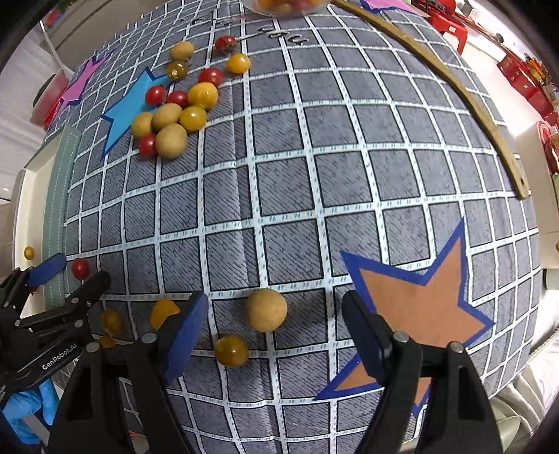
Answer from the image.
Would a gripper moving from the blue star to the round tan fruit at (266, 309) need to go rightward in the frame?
yes
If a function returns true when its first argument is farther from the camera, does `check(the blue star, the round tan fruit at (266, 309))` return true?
yes
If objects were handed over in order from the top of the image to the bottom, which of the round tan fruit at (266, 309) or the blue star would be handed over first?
the blue star
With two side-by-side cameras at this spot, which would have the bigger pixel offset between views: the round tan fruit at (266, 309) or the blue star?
the round tan fruit
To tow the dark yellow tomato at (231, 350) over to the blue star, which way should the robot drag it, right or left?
left
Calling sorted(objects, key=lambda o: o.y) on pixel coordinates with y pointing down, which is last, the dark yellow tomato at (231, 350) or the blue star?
the dark yellow tomato
